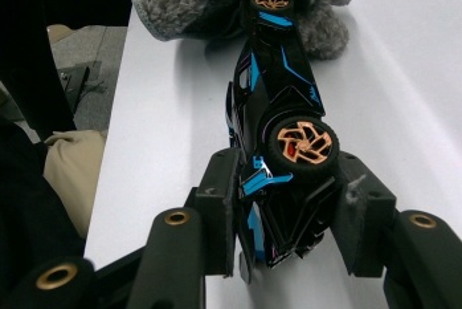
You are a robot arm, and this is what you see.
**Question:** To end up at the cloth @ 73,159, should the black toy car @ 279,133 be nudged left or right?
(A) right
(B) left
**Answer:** B

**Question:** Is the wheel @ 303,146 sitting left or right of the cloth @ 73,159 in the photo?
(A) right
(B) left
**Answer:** A

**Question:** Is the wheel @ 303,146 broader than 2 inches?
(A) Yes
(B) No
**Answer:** B

